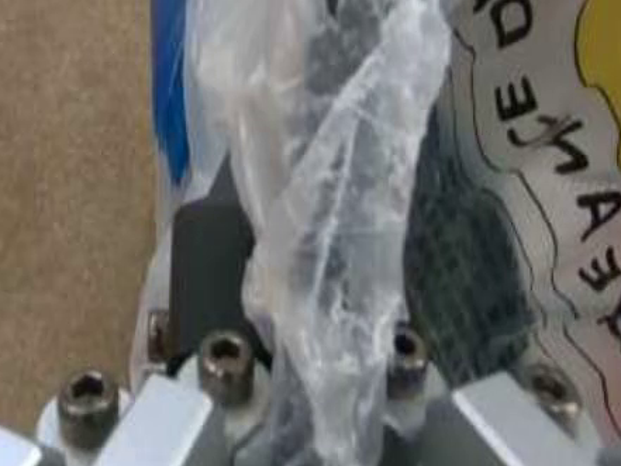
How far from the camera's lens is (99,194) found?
41.2 cm

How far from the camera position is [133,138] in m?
0.431

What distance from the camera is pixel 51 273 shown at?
1.271 ft

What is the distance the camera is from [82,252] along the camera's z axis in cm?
39.8

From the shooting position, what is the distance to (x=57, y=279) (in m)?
0.388

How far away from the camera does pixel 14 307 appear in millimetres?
373

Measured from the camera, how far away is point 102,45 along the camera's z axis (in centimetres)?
44.2

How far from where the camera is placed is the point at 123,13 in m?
0.455

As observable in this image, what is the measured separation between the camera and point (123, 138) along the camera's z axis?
429mm
